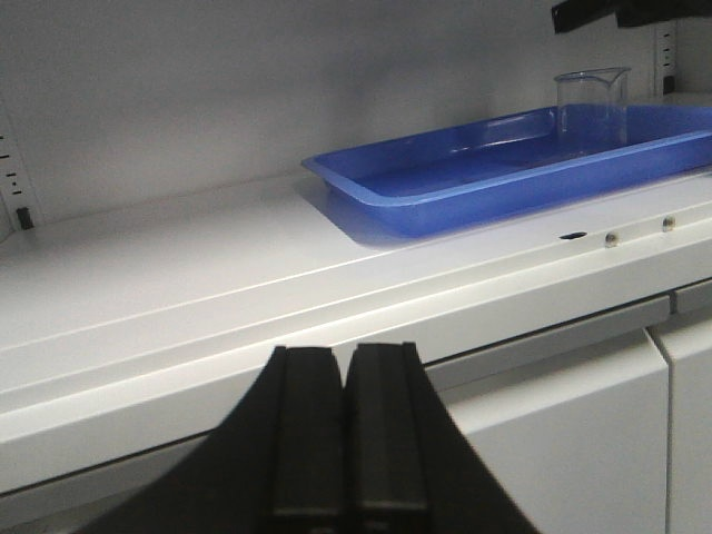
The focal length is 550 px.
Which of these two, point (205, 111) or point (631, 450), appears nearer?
point (631, 450)

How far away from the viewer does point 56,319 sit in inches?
13.23

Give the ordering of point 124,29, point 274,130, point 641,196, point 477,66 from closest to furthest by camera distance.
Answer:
point 641,196, point 124,29, point 274,130, point 477,66

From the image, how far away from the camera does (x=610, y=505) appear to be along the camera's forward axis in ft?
1.113

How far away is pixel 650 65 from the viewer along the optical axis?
79.5 centimetres

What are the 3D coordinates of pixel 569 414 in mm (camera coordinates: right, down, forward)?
(128, 98, 314)

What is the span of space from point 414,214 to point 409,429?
0.885 ft

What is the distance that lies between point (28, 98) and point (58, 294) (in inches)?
12.35

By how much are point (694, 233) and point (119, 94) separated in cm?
56.3

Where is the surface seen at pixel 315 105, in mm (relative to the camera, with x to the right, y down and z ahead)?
(-35, -169, 678)

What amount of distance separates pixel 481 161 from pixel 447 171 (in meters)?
0.042

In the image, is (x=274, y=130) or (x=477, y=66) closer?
(x=274, y=130)

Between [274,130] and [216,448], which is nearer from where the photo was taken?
[216,448]

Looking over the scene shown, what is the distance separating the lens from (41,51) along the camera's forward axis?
0.585 meters

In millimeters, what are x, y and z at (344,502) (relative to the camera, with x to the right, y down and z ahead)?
(0, 33, 70)

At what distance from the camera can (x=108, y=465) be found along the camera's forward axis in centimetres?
25.0

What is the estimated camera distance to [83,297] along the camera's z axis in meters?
0.368

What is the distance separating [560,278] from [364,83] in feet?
1.505

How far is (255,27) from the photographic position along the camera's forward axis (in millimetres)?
636

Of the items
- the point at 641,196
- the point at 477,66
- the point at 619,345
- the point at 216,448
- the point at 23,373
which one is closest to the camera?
the point at 216,448

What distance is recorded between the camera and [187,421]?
9.97 inches

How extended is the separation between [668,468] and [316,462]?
0.362 m

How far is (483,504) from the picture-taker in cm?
6.9
